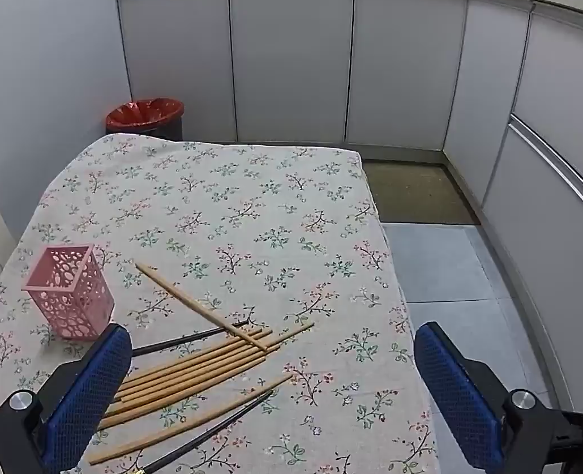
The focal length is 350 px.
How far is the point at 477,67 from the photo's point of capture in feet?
2.974

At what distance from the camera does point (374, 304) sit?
16.72 inches

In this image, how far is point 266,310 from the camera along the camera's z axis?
421 mm

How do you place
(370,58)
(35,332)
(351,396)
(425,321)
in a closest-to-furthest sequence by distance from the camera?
(351,396)
(35,332)
(425,321)
(370,58)

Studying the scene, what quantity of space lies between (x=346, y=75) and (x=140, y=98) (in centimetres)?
75.0

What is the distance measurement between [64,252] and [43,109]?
0.563m

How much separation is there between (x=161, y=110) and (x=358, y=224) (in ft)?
2.789

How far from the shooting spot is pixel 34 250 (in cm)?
47.0

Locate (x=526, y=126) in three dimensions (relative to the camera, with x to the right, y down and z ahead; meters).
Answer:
(0.598, -0.273, 0.703)

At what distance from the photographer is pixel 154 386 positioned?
33.0cm

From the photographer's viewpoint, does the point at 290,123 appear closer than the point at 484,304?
No

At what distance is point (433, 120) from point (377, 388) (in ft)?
3.691

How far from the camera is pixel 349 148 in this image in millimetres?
1278

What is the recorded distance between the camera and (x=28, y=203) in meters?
0.651

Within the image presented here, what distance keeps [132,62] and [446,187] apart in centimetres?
123.8

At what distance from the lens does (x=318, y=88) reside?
1123mm

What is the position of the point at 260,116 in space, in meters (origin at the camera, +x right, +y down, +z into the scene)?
(-0.108, -0.430, 1.197)

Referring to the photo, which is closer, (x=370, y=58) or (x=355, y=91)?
(x=370, y=58)

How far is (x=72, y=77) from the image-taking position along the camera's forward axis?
2.478 ft

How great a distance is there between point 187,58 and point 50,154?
0.581 m

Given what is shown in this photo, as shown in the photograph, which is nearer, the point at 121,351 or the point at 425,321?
the point at 121,351

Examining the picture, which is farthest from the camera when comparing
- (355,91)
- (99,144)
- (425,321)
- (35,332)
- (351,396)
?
(355,91)

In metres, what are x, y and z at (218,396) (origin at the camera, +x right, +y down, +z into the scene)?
(-0.075, 0.166, 0.332)
